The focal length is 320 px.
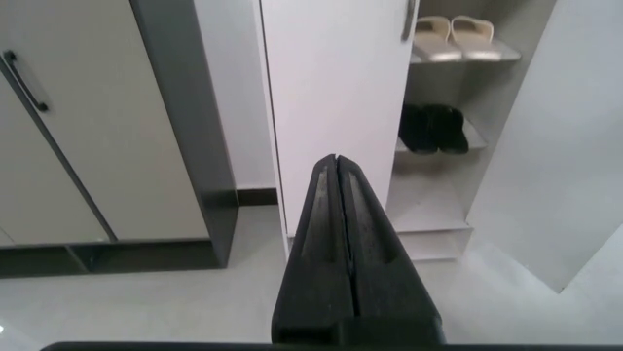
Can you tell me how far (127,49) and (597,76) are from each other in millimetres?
724

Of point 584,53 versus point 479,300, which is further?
point 479,300

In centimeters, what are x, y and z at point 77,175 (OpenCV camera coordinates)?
(-49.1, -1.0, 68.3)

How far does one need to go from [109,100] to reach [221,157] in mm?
359

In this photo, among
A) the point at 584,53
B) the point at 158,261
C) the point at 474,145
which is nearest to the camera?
the point at 584,53

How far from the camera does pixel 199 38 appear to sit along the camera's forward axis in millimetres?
742

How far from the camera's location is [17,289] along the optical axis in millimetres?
888

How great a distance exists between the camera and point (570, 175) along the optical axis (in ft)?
1.79

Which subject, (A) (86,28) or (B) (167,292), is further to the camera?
(B) (167,292)

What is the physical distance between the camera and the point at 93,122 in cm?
60.3

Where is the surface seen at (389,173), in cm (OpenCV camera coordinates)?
(17.4, -1.6, 69.5)

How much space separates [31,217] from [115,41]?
52.9 centimetres

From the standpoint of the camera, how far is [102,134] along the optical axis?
619mm

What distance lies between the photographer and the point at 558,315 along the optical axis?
0.80 meters

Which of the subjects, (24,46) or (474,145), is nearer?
(24,46)

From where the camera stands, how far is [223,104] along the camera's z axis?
2.884 feet

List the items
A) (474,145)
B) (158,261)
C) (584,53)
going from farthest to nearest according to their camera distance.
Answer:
(158,261), (474,145), (584,53)

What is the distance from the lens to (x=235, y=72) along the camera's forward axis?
32.46 inches

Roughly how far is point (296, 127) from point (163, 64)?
256mm

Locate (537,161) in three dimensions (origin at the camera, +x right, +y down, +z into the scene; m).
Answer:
(0.425, -0.036, 0.595)

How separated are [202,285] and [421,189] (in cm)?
66.1

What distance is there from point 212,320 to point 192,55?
630 mm

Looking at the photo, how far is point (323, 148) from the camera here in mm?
653
